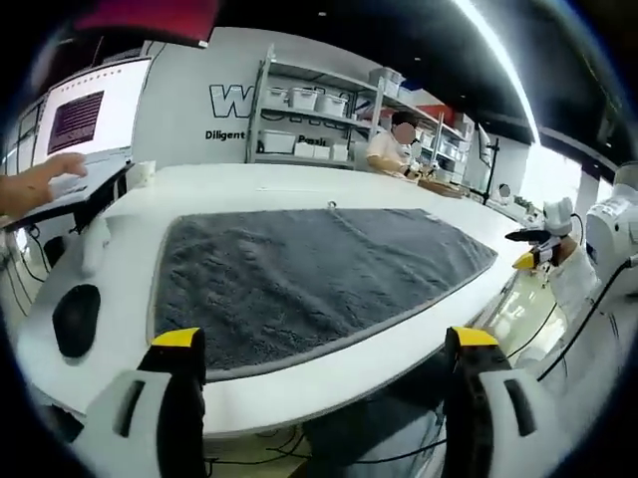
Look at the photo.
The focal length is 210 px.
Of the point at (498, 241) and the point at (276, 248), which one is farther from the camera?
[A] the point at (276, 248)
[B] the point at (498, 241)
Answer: [B] the point at (498, 241)
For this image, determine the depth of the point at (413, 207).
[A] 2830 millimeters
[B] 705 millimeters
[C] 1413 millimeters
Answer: [B] 705 millimeters
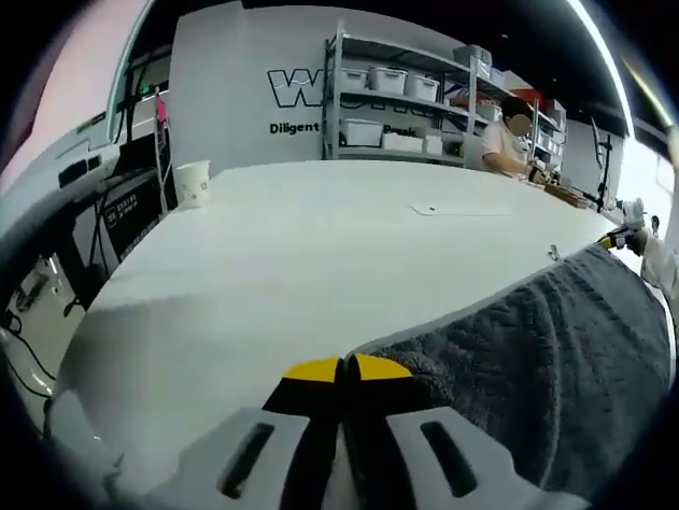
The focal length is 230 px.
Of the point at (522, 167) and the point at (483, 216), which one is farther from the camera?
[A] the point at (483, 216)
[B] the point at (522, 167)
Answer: [B] the point at (522, 167)
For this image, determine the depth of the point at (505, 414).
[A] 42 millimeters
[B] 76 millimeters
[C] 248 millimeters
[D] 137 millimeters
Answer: [B] 76 millimeters
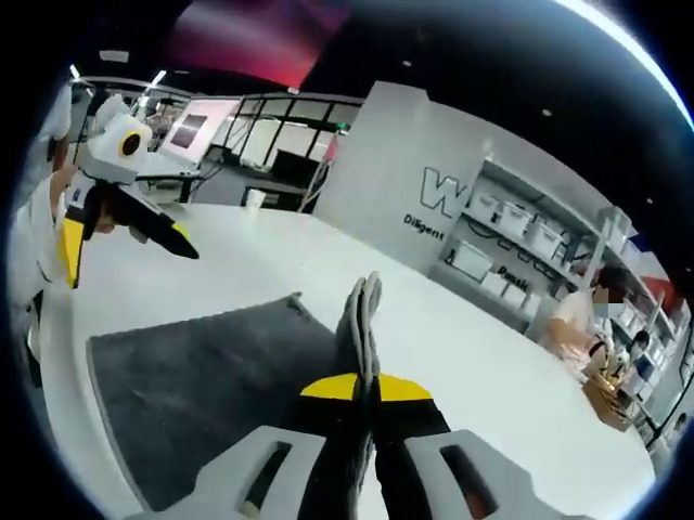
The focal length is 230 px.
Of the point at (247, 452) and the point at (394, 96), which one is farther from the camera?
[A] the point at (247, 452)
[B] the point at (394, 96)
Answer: [B] the point at (394, 96)
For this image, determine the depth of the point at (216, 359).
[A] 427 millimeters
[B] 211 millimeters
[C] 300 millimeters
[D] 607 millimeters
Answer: [B] 211 millimeters
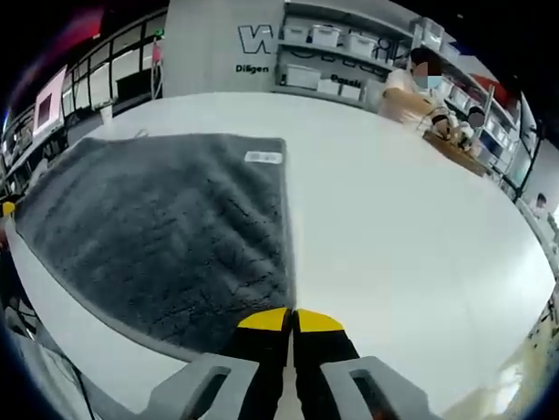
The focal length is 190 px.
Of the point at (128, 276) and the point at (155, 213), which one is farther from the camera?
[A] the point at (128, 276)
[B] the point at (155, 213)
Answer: [B] the point at (155, 213)
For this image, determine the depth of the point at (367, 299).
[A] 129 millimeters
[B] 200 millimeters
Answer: [A] 129 millimeters
